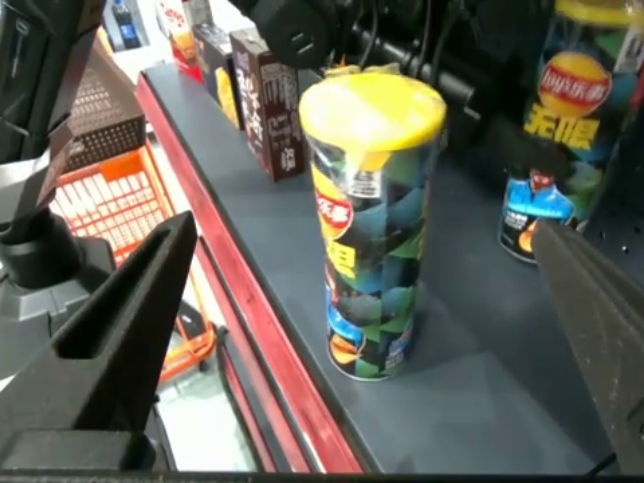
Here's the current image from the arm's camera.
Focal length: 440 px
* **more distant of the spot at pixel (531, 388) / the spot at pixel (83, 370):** The spot at pixel (531, 388)
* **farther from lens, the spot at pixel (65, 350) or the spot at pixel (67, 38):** The spot at pixel (67, 38)
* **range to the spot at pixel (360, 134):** 18.4 centimetres
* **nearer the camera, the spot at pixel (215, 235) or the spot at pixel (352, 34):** The spot at pixel (352, 34)
